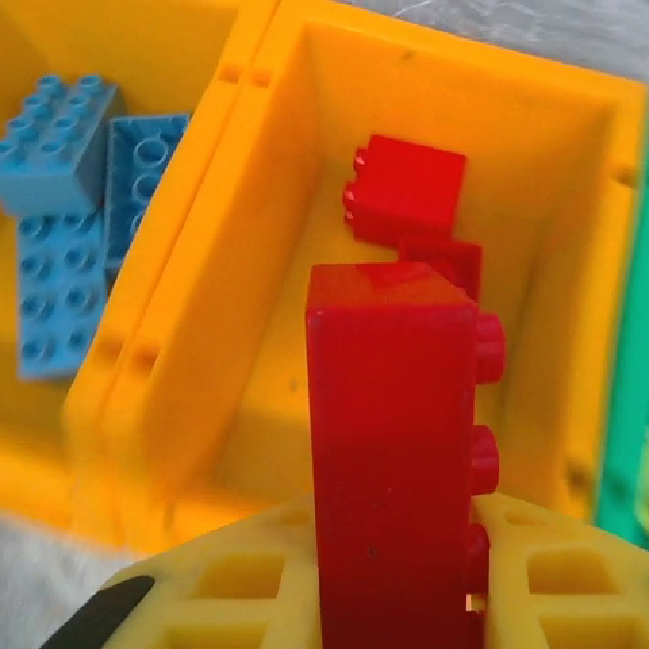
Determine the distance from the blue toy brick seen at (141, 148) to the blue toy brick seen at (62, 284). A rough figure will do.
A string stretched from the blue toy brick seen at (141, 148) to the blue toy brick seen at (62, 284) would measure 6 cm.
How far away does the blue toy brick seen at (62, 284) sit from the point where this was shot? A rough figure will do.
In this image, the depth of the blue toy brick seen at (62, 284) is roughly 19 cm.
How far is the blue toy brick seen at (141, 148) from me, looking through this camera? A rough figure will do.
The image puts the blue toy brick seen at (141, 148) at a depth of 21 cm.
